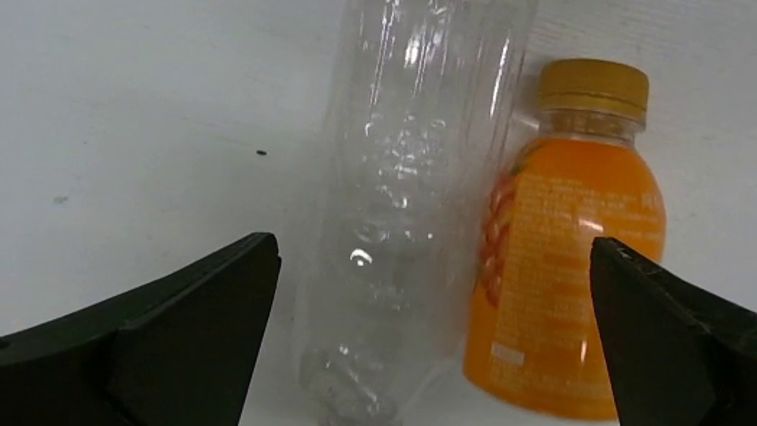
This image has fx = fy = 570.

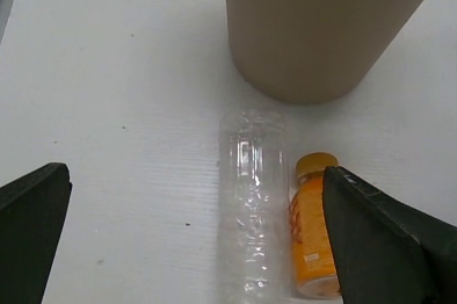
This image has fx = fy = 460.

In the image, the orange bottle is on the right.
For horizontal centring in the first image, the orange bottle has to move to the left.
